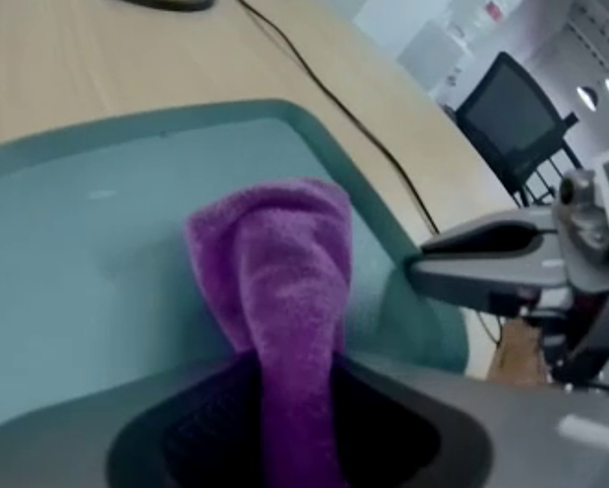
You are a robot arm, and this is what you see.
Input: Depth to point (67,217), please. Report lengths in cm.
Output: 10.0 cm
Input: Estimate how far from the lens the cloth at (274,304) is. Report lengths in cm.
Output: 9.9 cm
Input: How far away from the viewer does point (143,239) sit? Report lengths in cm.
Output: 11.7 cm
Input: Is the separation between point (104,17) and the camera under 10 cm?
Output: no
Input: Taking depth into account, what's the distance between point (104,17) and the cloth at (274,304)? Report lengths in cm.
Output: 27.5 cm
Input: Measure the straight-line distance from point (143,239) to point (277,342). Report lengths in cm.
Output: 7.9 cm
